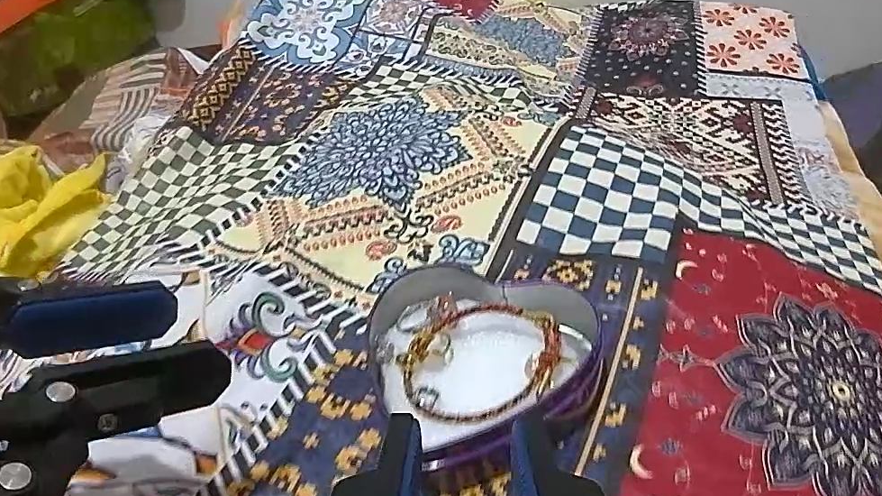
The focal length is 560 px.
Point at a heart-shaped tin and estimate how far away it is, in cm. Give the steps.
Pixel: (482, 373)
Endpoints: (372, 364), (599, 381)
Apparent size = sqrt((599 - 372)^2 + (381 - 364)^2) = 228 px
True size: about 9.4 cm
Distance = focal length * true size / apparent size = 560 * 9.4 / 228 = 23.1 cm
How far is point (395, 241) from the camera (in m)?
0.319
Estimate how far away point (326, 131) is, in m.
0.405
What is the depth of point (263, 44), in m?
0.562
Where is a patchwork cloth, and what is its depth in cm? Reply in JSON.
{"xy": [392, 116], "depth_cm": 39.6}
